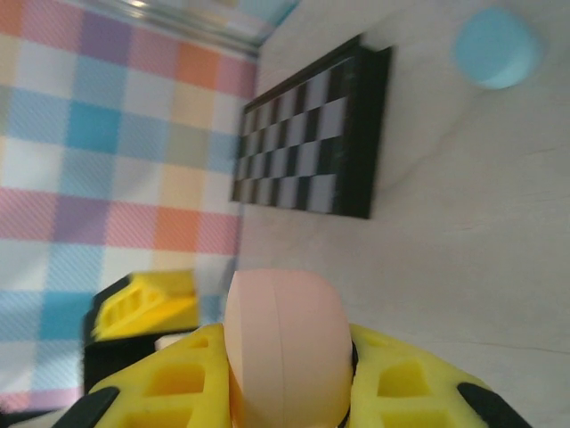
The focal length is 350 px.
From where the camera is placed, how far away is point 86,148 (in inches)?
25.61

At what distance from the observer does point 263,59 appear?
0.724 metres

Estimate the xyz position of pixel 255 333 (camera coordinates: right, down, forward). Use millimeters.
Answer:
(-5, 23, 69)

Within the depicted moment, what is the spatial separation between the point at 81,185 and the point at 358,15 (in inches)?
21.60

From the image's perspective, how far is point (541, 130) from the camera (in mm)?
220

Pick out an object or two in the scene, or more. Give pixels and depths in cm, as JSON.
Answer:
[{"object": "pink case", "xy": [285, 338], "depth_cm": 6.9}]

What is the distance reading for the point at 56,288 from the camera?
24.61 inches

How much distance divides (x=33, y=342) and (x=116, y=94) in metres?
0.476

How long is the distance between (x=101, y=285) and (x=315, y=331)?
68.8cm

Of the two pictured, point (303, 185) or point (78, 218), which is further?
point (78, 218)

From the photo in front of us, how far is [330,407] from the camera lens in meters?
0.056

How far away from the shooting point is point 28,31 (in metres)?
0.615

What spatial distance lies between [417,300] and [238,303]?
0.257m

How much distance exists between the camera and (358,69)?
34.2 centimetres

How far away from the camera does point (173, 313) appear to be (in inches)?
6.79

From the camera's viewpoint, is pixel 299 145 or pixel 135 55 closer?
pixel 299 145

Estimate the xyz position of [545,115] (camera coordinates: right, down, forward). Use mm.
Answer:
(167, -63, 219)

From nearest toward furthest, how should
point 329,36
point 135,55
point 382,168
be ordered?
point 382,168, point 329,36, point 135,55
